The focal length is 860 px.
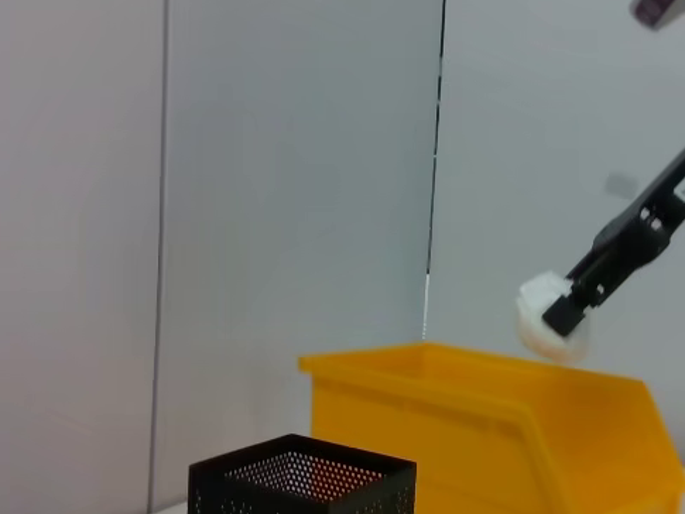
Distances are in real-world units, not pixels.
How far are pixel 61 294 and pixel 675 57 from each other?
596 mm

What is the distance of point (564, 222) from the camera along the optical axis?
86.9cm

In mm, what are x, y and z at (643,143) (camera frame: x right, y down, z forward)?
(288, -109, 829)

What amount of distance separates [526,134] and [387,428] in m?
0.452

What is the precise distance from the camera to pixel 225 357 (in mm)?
662

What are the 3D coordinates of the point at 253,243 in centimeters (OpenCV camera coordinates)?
(-7.0, -1.1, 68.2)

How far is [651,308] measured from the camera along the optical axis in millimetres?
830

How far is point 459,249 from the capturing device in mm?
924

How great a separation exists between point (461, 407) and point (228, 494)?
0.601 feet

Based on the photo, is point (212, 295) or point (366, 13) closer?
point (212, 295)

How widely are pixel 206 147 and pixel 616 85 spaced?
428 millimetres

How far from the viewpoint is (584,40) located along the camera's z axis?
0.853 metres

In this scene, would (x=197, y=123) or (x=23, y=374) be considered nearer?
(x=23, y=374)

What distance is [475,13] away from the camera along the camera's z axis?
0.907 m

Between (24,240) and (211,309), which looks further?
(211,309)

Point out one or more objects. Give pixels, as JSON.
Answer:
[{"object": "ball", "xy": [537, 324]}]

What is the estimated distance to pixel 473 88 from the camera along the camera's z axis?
0.911 meters

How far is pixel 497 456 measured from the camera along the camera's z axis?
474 millimetres
